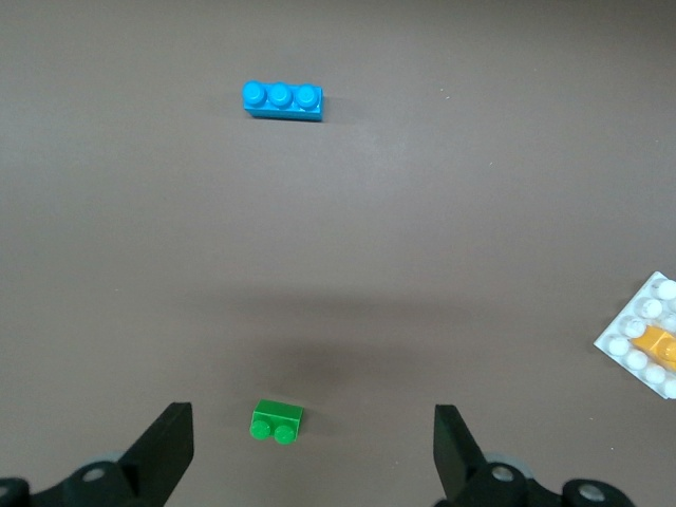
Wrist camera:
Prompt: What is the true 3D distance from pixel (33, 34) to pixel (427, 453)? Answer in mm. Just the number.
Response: 774

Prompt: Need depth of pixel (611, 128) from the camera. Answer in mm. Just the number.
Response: 520

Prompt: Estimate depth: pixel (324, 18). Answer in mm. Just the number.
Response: 516

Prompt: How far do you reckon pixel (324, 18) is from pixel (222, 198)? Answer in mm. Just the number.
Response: 265

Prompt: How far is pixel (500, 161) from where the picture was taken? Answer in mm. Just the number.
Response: 529

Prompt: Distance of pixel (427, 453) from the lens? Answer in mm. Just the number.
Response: 576

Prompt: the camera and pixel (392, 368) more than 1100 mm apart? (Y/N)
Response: N

